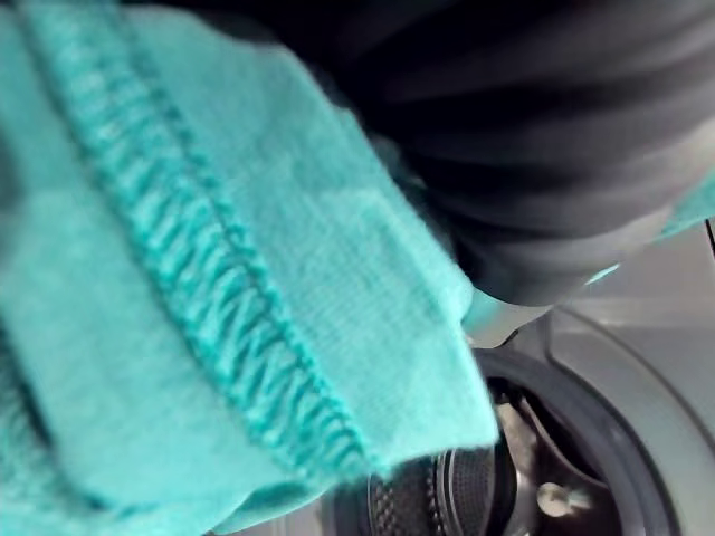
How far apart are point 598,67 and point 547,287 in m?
0.048

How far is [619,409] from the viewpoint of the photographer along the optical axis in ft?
0.861

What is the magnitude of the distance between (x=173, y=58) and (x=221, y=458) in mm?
69

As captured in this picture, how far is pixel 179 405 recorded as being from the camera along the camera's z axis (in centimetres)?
5.1

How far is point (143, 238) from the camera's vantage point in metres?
0.048

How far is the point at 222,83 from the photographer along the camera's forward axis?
62 millimetres

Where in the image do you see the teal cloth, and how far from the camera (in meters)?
(222, 279), 0.054 meters

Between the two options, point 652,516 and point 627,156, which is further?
point 652,516

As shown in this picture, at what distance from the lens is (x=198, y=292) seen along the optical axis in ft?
0.166

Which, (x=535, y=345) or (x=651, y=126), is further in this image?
(x=535, y=345)

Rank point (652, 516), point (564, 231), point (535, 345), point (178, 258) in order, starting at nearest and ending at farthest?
point (178, 258) < point (564, 231) < point (652, 516) < point (535, 345)

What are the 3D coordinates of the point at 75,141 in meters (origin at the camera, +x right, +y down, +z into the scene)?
(-0.047, -0.022, 0.055)

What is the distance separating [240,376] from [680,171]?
98 millimetres

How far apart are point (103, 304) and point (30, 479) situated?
0.089 ft

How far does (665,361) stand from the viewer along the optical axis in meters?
0.252

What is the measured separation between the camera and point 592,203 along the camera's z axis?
6.7cm

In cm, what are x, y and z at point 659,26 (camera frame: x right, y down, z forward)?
(4.5, -3.9, 5.1)

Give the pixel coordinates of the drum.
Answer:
[447, 491]

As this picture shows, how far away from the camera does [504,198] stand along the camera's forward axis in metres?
0.067
